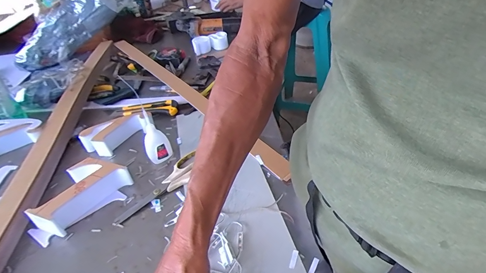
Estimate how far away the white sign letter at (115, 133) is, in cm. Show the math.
Edge pixels: (82, 145), (144, 121)
Actual span parallel to the image plane ≈ 14.3 cm
Apparent span = sqrt((144 - 82)^2 + (145 - 121)^2) = 66 px
Focal length ≈ 290 px
Distance from the camera = focal length * actual span / apparent span = 290 * 14.3 / 66 = 62.8 cm
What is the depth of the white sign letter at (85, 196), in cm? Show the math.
Edge pixels: (28, 232), (128, 170)
Actual span parallel to the image plane ≈ 19.5 cm
Apparent span = sqrt((128 - 28)^2 + (232 - 170)^2) = 118 px
Distance from the camera = focal length * actual span / apparent span = 290 * 19.5 / 118 = 47.9 cm
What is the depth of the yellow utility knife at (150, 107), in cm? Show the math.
Edge pixels: (122, 108), (178, 108)
Actual span parallel to the image plane ≈ 13.7 cm
Apparent span = 178 - 122 = 56 px
Distance from the camera = focal length * actual span / apparent span = 290 * 13.7 / 56 = 70.9 cm
